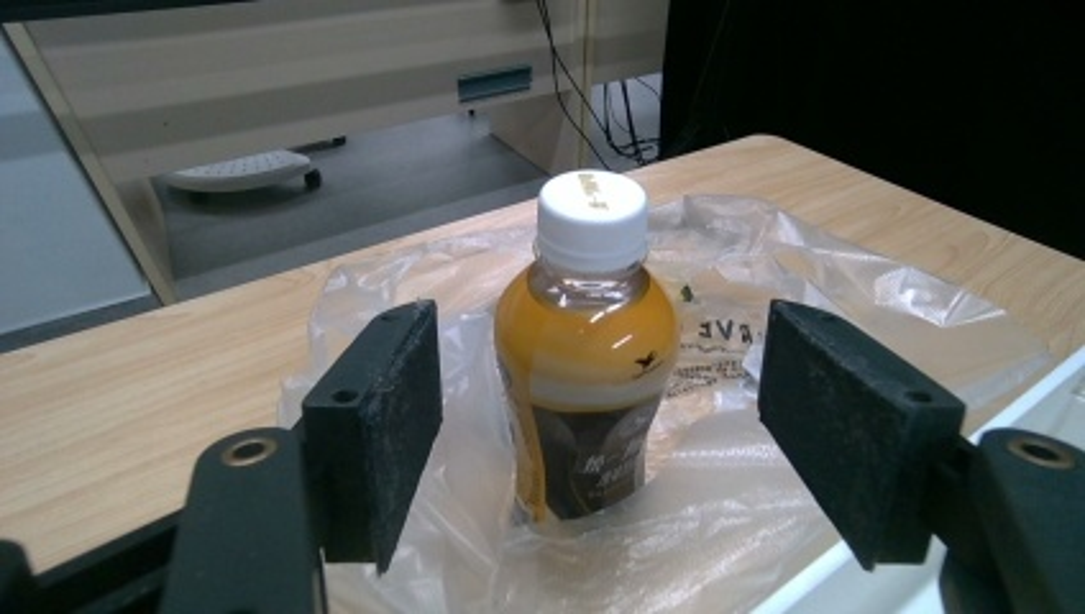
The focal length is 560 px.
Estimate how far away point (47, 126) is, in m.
0.99
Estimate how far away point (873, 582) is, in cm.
19.1
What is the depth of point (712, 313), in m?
0.33
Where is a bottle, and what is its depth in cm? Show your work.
Pixel: (589, 346)
Edge pixels: (497, 356), (677, 331)
Span in the image = √((677 - 497)² + (356 - 331)²) = 182 px
True span ≈ 5.4 cm
Depth = focal length × true span / span in the image = 560 × 5.4 / 182 = 16.6 cm
